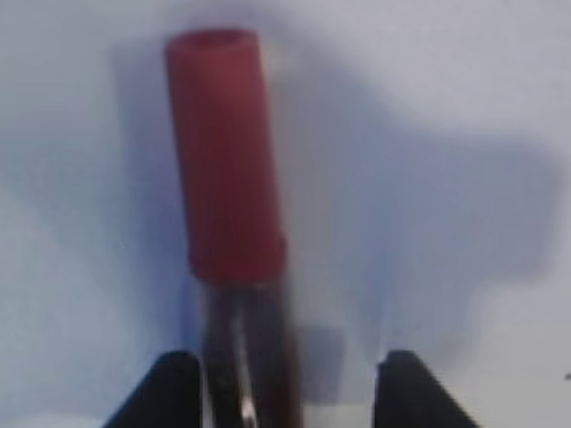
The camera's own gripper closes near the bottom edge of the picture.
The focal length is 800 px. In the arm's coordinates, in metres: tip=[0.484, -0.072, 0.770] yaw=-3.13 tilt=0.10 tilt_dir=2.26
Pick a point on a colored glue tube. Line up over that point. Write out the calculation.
Colored glue tube: at (244, 323)
Where the gripper would land: (290, 409)
Gap right in the picture: about -0.007 m
Gap up in the picture: about 0.018 m
Picture right, in the arm's axes = (cos(yaw), sin(yaw)) = (cos(-3.13), sin(-3.13)) = (-1.000, -0.012)
Picture up, in the arm's axes = (-sin(yaw), cos(yaw)) = (0.012, -1.000)
Move = gap right * picture right + gap up * picture up = -0.007 * (-1.000, -0.012) + 0.018 * (0.012, -1.000) = (0.007, -0.018) m
Target = tip + move = (0.484, -0.072) + (0.007, -0.018) = (0.491, -0.090) m
Length of the move = sqrt(0.007^2 + (-0.018)^2) = 0.019 m
Lined up before moving (within 0.02 m)? 0.019 < 0.02, so yes
